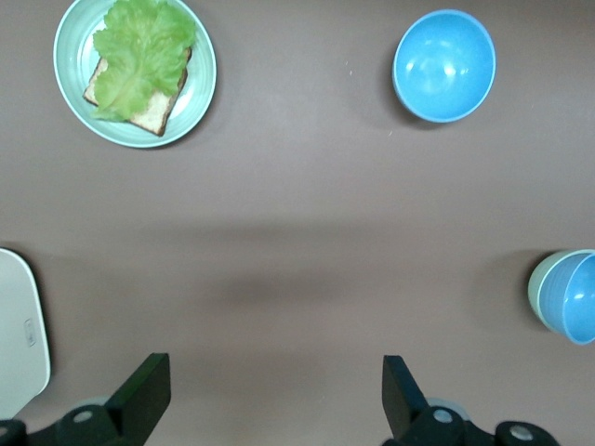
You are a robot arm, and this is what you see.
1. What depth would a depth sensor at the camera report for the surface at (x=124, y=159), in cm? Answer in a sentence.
The camera is separated from the surface at (x=124, y=159) by 49.6 centimetres.
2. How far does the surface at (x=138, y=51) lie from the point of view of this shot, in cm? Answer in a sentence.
From the viewpoint of this photo, the surface at (x=138, y=51) is 44.1 centimetres away.
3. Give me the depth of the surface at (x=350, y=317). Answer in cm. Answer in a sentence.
In camera coordinates, the surface at (x=350, y=317) has a depth of 56.5 centimetres.
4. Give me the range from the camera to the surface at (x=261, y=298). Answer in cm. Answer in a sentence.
In camera coordinates, the surface at (x=261, y=298) has a depth of 54.9 centimetres.
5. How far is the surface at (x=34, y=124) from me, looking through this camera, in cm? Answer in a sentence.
The distance from the camera to the surface at (x=34, y=124) is 47.9 centimetres.
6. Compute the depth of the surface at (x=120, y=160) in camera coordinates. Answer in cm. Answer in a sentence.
Seen from the camera, the surface at (x=120, y=160) lies at a depth of 49.6 centimetres.
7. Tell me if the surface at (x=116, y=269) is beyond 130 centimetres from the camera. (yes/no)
no
